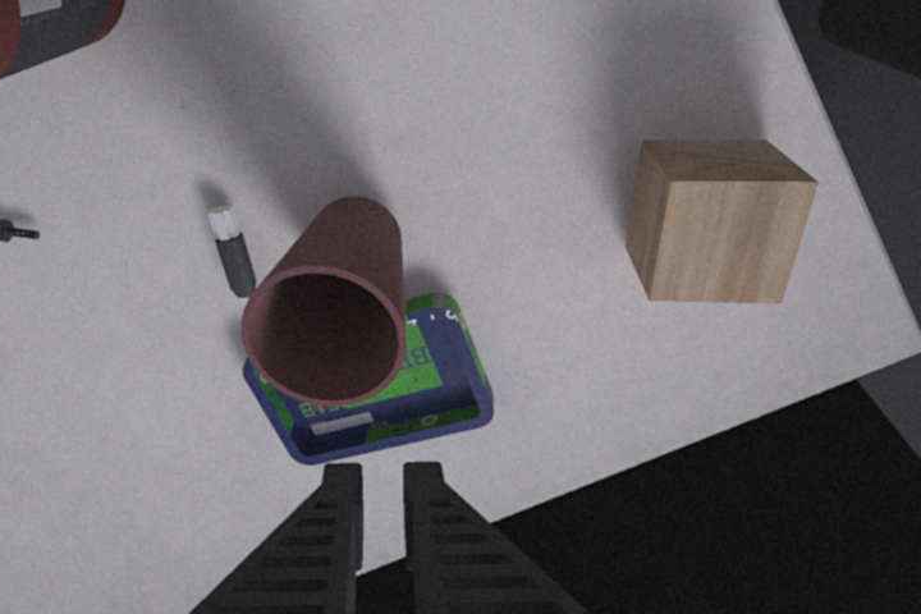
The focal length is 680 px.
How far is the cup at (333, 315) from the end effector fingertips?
Around 7.2 in
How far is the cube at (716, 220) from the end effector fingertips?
Around 7.6 in
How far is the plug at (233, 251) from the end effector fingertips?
Around 8.7 in
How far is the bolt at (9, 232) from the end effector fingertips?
Around 11.8 in
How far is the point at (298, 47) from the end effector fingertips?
Around 8.8 in
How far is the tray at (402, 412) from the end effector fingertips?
Around 9.8 in
